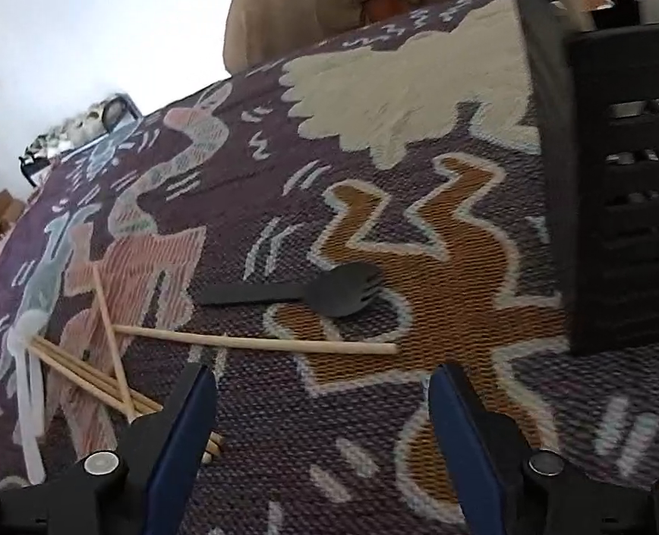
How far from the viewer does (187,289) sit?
0.855 feet

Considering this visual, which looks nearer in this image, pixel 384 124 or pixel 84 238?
pixel 384 124

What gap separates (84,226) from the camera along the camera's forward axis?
0.384 metres

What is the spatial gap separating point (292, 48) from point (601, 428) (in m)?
0.647

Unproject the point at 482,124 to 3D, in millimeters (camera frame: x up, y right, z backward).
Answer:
(84, 90, -255)

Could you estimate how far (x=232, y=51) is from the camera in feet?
2.197

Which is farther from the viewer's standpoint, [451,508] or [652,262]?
[451,508]

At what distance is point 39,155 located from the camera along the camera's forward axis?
1682 mm

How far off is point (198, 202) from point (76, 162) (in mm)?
324

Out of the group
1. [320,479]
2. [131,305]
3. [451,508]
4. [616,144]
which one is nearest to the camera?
[616,144]

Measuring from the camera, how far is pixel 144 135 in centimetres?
47.5

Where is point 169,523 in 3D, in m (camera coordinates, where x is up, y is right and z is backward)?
(-0.045, -0.027, -0.069)

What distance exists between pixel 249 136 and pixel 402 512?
0.305m

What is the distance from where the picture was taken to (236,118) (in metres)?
0.398

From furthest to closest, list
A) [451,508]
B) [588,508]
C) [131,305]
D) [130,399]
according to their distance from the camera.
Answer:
[131,305], [130,399], [451,508], [588,508]

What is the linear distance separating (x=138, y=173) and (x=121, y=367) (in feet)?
0.788

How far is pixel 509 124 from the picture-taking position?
0.806 ft

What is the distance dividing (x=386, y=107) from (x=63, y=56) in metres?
1.873

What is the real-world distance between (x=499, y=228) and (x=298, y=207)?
4.67 inches

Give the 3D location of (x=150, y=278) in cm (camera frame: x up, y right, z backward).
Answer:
(-0.8, -11.3, -28.2)

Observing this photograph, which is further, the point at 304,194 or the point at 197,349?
the point at 304,194

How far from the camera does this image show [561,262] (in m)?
0.155

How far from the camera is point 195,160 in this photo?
37.3 cm
